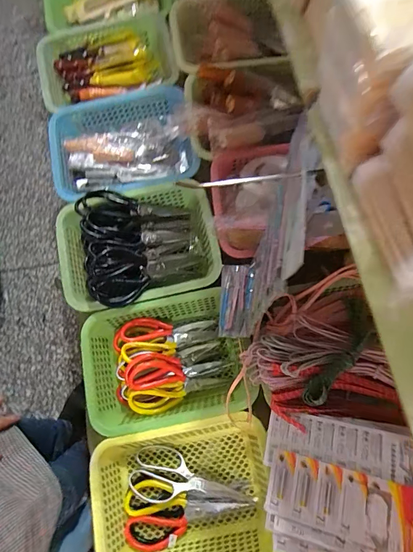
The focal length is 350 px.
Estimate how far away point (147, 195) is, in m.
0.641
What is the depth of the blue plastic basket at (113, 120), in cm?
76.9
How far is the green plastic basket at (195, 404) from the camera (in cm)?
66.6
